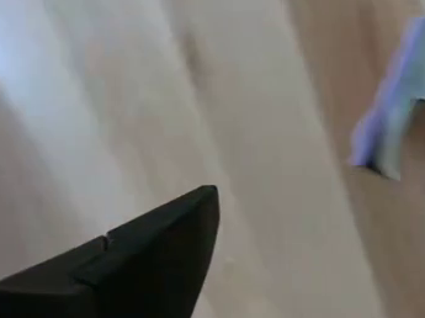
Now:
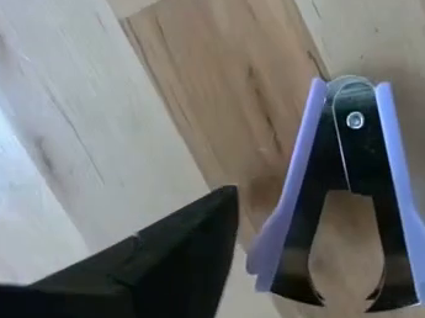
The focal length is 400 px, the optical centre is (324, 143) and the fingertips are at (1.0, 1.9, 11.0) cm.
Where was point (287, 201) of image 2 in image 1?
[384, 102]
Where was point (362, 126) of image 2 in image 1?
out of view
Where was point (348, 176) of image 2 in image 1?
out of view
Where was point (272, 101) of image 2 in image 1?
[378, 32]
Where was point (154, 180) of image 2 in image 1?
[273, 86]
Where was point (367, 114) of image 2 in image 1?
out of view
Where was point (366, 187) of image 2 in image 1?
out of view
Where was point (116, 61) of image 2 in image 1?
out of view
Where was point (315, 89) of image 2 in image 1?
[415, 24]
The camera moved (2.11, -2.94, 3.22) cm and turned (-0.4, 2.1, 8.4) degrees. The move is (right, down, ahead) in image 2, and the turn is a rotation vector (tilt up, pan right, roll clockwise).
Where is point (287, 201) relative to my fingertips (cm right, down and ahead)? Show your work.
Same point in image 1: (384, 102)
Lens distortion: small
Without the rotation = (384, 102) rotated by (0.4, -2.1, -8.4) degrees = (362, 92)
Disparity in y = 92 - 201 = -109 px
Pixels from centre = 92 - 143 = -51 px
Depth = (focal length * move down - pixels from centre * move ahead) / disparity = (400 * (-2.94) - (-51) * 3.22) / (-109) = (-1176 - (-164.22)) / (-109) = -1011.78 / (-109) = 9.3 cm
Right of the camera = (x - centre x) * depth / focal length = (287 - 324) * 9.3 / 400 = -0.9 cm
Down from the camera = (y - centre y) * depth / focal length = (201 - 143) * 9.3 / 400 = 1.3 cm
From the fingertips = (right, down, depth) - fingertips = (-0.9, 1.3, 9.3) - (1.0, 1.9, 11.0) = (-1.9, -0.6, -1.7) cm
Would the fingertips close on that exact spot? maybe
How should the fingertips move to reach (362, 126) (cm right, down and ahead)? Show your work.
Same point in image 1: out of view, so can't triangulate
Depth: about 9.0 cm
Right of the camera = (x - centre x) * depth / focal length = (362 - 324) * 9.0 / 400 = 0.9 cm
Down from the camera = (y - centre y) * depth / focal length = (126 - 143) * 9.0 / 400 = -0.4 cm
From the fingertips = (right, down, depth) - fingertips = (0.9, -0.4, 9.0) - (1.0, 1.9, 11.0) = (-0.1, -2.3, -2.0) cm
Would the fingertips close on that exact spot? no
